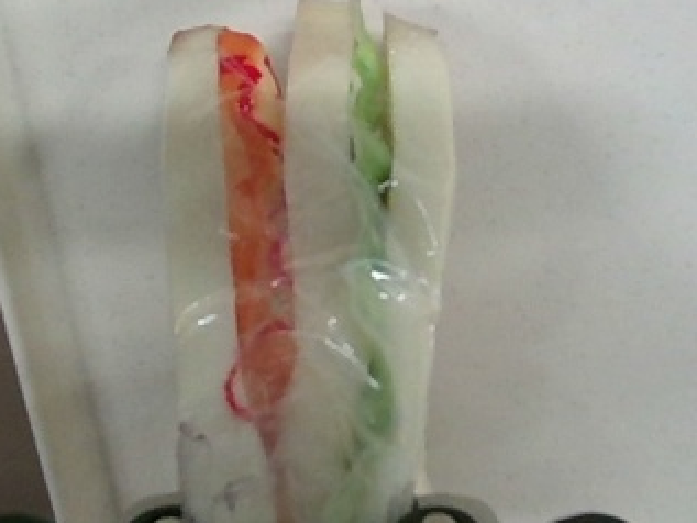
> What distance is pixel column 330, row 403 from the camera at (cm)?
11.6 cm.
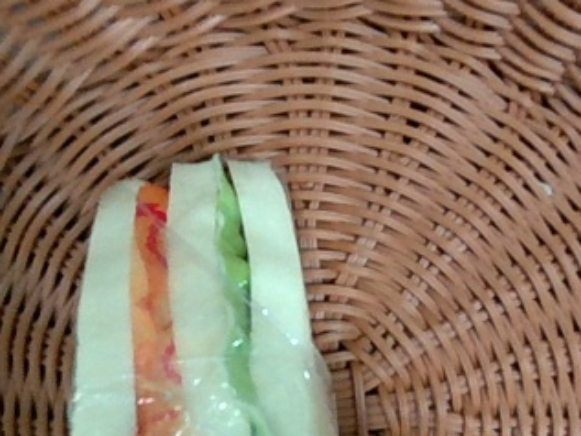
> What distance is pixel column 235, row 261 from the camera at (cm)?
16.0 cm.
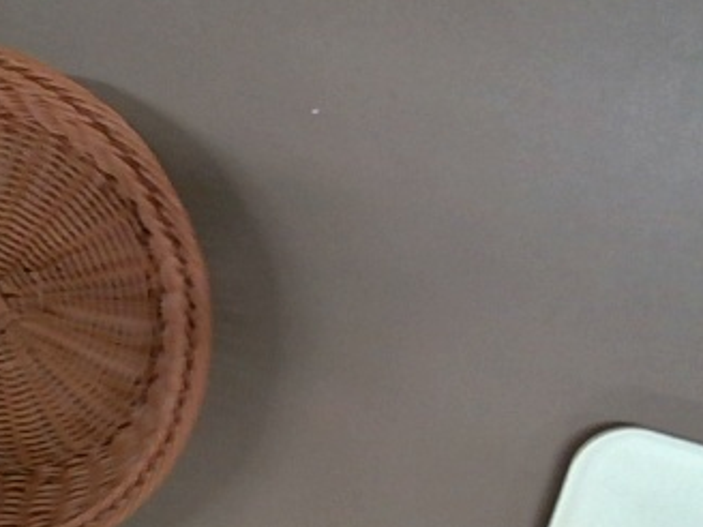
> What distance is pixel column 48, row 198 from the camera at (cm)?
46.4 cm.
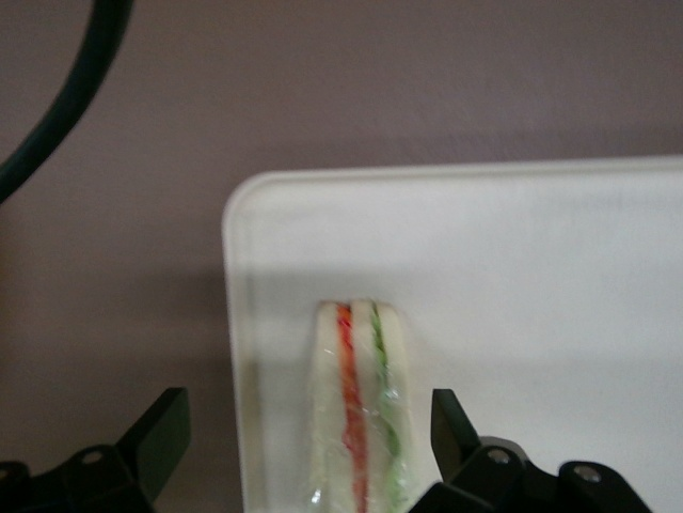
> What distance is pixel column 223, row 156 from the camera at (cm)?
25.4 cm.
